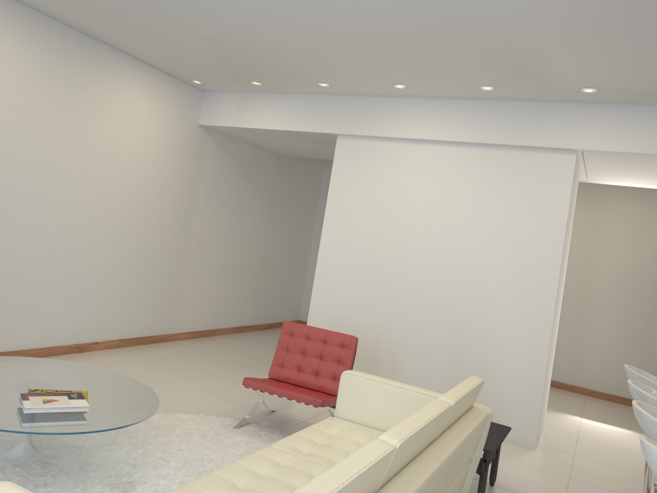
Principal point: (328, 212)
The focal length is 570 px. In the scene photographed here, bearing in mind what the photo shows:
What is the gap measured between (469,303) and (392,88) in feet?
7.46

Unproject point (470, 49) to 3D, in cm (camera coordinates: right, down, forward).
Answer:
(109, -126, 436)

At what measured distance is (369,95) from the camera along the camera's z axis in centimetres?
616

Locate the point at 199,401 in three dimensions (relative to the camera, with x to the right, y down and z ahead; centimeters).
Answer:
(-113, 165, 499)

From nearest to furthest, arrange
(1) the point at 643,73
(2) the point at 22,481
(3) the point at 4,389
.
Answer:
(2) the point at 22,481 < (3) the point at 4,389 < (1) the point at 643,73

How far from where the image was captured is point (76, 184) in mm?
5679

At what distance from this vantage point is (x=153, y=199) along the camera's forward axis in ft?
21.8

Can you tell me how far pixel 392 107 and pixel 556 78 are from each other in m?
1.81

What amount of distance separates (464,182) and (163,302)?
3.91m

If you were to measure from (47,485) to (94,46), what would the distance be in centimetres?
414

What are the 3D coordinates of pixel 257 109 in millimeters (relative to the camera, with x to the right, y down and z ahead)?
(-850, -1240, 6809)

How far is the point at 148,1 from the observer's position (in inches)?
175

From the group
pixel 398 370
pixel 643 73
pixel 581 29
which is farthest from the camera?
pixel 398 370

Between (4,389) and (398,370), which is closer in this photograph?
(4,389)

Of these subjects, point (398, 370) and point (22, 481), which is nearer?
point (22, 481)

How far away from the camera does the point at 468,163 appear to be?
5704 millimetres

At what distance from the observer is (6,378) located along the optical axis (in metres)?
3.54

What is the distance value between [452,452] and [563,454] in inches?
129

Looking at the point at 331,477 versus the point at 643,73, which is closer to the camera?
the point at 331,477

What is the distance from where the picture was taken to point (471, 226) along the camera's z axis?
18.4ft

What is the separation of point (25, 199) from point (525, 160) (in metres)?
4.70

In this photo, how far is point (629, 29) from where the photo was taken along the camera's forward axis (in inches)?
142

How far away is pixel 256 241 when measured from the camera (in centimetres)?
868
